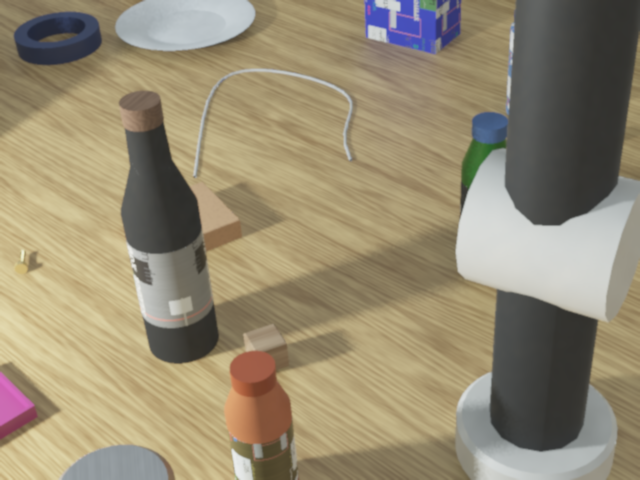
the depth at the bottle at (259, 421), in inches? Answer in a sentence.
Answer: The bottle at (259, 421) appears at a camera distance of 26.1 inches.
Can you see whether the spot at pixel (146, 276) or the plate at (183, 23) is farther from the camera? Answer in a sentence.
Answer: Comparing how far the spot at pixel (146, 276) and the plate at (183, 23) are from the camera, the farther is the plate at (183, 23).
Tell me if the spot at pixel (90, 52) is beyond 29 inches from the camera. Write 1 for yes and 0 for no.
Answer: 1
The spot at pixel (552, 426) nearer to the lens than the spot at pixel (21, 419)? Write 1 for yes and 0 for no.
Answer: 1
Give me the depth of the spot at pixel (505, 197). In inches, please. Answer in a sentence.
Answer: From the viewpoint of this photo, the spot at pixel (505, 197) is 23.7 inches away.
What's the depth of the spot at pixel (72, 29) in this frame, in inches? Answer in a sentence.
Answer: Seen from the camera, the spot at pixel (72, 29) lies at a depth of 54.0 inches.
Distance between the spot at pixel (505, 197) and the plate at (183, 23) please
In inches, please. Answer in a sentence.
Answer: The spot at pixel (505, 197) and the plate at (183, 23) sit about 34.1 inches from each other.
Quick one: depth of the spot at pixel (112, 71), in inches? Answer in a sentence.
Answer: In camera coordinates, the spot at pixel (112, 71) has a depth of 50.3 inches.
